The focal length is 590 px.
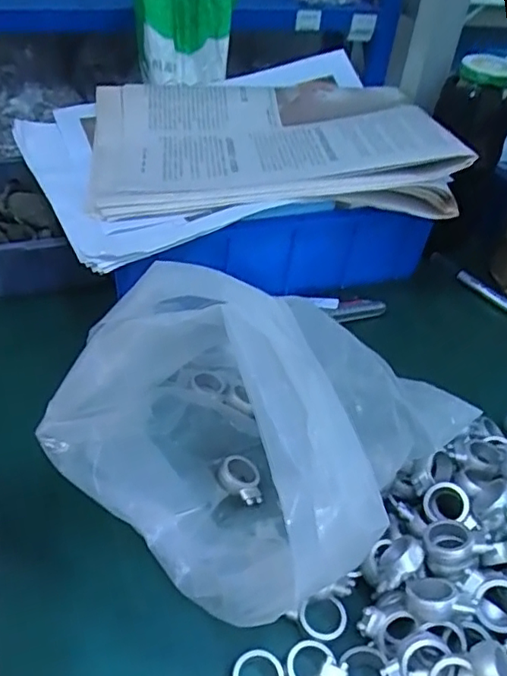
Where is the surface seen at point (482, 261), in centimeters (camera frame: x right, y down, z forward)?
(21.6, -7.2, 56.3)

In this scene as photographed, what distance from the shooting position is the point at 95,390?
0.28 metres

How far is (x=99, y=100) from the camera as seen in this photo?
512 millimetres

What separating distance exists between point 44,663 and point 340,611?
152mm

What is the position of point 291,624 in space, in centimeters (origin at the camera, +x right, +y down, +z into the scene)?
(2.0, 15.1, 30.7)

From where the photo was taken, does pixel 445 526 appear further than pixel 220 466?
No

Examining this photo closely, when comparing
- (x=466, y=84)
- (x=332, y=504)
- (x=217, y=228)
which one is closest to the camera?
(x=332, y=504)

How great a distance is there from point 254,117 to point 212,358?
8.45 inches

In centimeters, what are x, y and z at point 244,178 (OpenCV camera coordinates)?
(-0.7, -11.5, 43.0)

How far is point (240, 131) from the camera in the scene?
1.587ft

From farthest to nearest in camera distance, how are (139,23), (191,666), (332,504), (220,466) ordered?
(139,23) > (220,466) > (191,666) > (332,504)

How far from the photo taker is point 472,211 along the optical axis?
556 millimetres

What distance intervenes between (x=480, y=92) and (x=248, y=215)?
22.7cm

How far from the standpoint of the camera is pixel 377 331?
500 mm

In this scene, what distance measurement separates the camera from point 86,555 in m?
0.32

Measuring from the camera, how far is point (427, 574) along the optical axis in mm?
310

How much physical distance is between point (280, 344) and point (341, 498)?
6.9cm

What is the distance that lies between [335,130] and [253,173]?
0.09m

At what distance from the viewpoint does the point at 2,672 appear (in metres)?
0.28

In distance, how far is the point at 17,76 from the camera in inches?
77.43

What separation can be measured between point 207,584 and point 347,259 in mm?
295

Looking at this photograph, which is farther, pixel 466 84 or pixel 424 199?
pixel 466 84

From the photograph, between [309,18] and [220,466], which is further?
[309,18]
